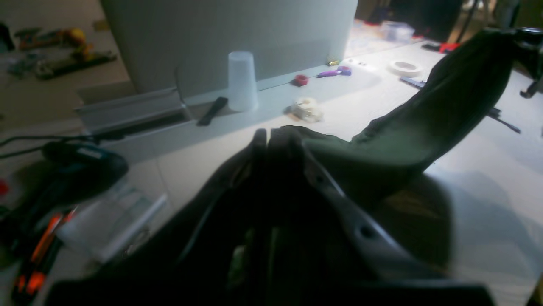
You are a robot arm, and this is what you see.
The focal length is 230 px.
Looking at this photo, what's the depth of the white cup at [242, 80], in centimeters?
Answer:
Around 59.8cm.
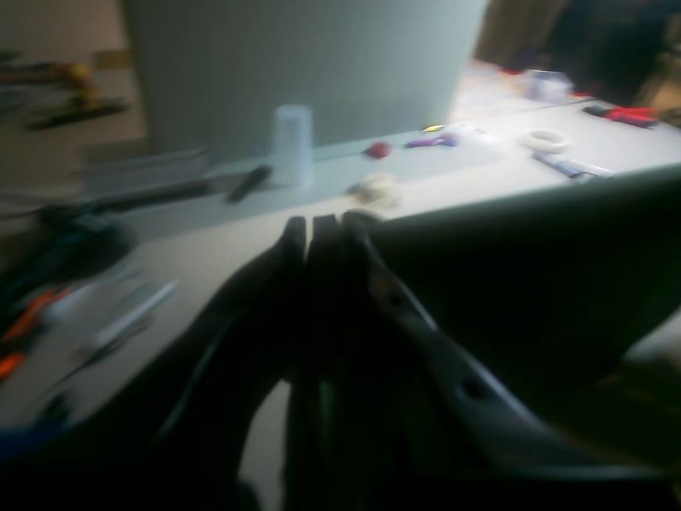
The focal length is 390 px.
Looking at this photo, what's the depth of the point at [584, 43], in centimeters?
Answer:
Around 146.2cm.
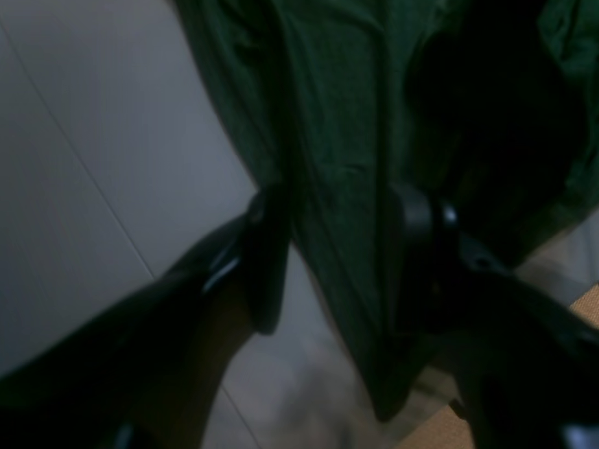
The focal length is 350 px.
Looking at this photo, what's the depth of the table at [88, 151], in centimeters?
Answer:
Around 27.7cm.
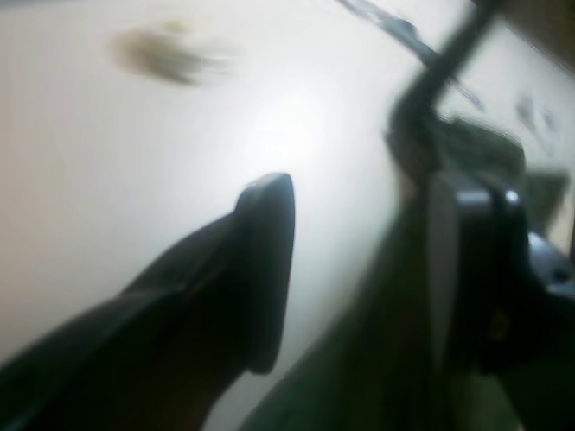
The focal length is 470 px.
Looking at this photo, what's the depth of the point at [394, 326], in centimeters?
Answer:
Around 35.5cm.
